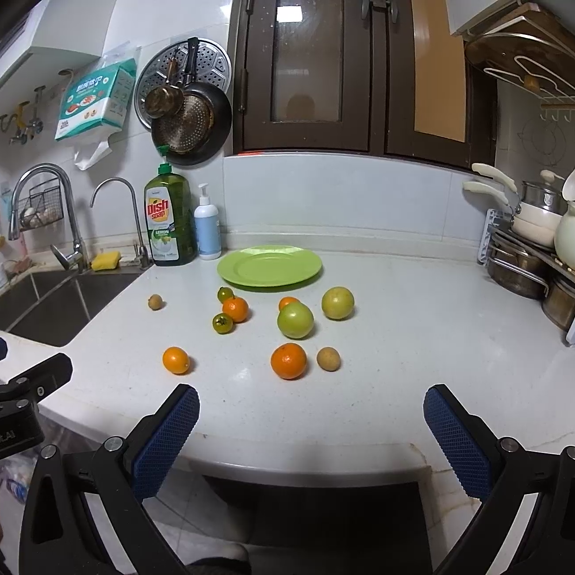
Split the photo with one vertical cut so the lone tan fruit at (155, 302) and the tan round fruit at (328, 358) land in different parts: is the lone tan fruit at (155, 302) in the left or right part?
Left.
Would a right-to-left scan of this photo reach the tan round fruit at (328, 358) before the lone tan fruit at (155, 302)?
Yes.
